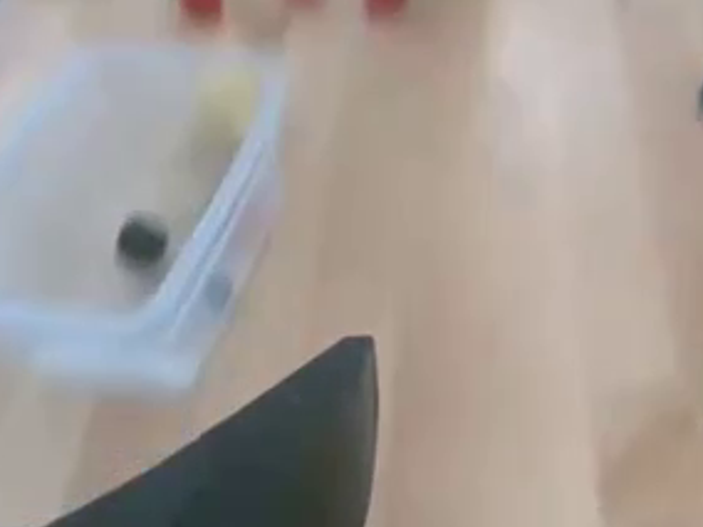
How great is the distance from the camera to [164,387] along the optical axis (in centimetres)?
40.1

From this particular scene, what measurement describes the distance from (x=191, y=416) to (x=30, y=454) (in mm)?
72

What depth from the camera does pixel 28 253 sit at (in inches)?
18.21

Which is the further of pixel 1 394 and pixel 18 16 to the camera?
pixel 18 16

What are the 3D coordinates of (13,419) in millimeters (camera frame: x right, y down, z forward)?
(-155, 73, 397)

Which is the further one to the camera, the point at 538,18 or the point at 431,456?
the point at 538,18

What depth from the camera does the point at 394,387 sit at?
1.269ft

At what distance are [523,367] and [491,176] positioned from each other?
133mm

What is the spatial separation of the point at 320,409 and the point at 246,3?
0.570 m

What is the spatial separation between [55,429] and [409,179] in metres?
0.229

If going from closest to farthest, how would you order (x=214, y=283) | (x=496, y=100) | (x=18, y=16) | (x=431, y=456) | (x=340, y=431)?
(x=340, y=431)
(x=431, y=456)
(x=214, y=283)
(x=496, y=100)
(x=18, y=16)

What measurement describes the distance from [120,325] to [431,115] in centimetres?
26.5

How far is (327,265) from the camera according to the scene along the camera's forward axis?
439 millimetres

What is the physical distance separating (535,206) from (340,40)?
207 mm

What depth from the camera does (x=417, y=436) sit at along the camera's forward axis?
369mm

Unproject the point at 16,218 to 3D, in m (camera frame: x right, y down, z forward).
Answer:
(-0.164, -0.022, 0.421)

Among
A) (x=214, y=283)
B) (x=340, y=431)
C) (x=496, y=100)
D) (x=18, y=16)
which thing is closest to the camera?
(x=340, y=431)

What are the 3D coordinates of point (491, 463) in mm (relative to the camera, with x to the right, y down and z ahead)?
(63, 90, 356)

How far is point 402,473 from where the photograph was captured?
1.173ft

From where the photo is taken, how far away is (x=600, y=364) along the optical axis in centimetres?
38.3

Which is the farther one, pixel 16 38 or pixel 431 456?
pixel 16 38

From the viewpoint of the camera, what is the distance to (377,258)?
439 millimetres

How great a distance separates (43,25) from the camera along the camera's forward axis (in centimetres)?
61.5
